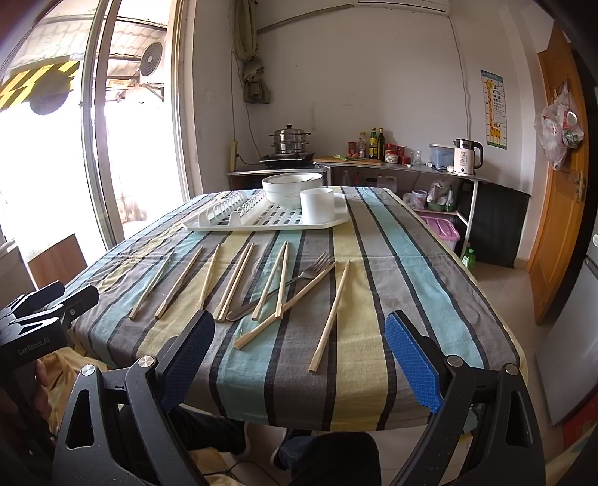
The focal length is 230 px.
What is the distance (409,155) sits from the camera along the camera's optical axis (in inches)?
60.32

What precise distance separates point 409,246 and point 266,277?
251 millimetres

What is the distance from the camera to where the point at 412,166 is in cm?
135.4

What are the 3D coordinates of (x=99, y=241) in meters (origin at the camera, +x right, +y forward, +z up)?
(-1.024, 0.864, 0.048)

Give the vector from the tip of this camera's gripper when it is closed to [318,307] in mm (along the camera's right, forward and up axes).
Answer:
(23, 125, -27)

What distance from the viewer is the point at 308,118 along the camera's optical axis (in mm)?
1682

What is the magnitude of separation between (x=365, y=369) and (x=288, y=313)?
4.19 inches

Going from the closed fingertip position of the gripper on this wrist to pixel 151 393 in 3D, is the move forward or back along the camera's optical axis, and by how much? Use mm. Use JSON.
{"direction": "back", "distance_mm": 78}

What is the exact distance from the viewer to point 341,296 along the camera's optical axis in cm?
26.8

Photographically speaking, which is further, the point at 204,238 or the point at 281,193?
the point at 281,193

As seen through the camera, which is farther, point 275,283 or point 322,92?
point 322,92

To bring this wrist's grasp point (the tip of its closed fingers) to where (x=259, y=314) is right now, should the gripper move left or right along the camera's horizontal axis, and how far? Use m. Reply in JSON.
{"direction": "left", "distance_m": 0.042}

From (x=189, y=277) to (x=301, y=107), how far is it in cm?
183.1

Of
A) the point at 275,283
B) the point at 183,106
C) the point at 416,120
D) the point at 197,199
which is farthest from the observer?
the point at 416,120

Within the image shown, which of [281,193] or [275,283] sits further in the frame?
[281,193]

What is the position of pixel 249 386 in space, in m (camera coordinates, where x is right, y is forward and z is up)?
(-0.040, 0.165, -0.113)

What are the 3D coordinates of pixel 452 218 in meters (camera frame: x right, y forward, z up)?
(1.234, 1.523, 0.258)

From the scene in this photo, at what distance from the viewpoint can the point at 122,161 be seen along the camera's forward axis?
96.61 inches

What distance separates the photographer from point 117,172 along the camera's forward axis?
100.59 inches

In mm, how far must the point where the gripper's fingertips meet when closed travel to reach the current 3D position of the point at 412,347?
68

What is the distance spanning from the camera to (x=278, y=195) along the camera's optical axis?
1.758 feet

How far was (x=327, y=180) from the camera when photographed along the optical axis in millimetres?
1431

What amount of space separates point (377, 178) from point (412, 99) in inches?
29.46

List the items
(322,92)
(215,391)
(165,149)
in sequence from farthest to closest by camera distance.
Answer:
(322,92) → (165,149) → (215,391)

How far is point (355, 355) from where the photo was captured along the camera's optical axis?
186mm

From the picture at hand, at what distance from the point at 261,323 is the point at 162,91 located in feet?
9.73

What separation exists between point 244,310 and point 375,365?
0.499ft
